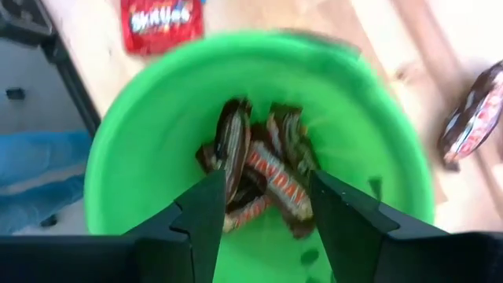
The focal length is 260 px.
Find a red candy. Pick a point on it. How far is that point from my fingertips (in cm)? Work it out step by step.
Where the fingertips would meet: at (275, 183), depth ≈ 10.9 cm
Red candy: at (161, 23), depth ≈ 24.8 cm
Forward = object depth - fingertip depth = 24.8 - 10.9 = 13.9 cm
Right of the fingertips ≈ -9.7 cm
Down from the fingertips ≈ -13.2 cm
Total distance = √(forward² + right² + down²) = √(13.9² + (-9.7)² + (-13.2)²) = 21.5 cm
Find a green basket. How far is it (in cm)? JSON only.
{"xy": [269, 67], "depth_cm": 13.2}
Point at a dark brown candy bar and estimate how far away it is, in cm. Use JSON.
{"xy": [472, 121], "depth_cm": 20.3}
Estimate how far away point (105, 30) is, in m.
0.262
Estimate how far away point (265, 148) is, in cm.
20.1
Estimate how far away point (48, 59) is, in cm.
26.9
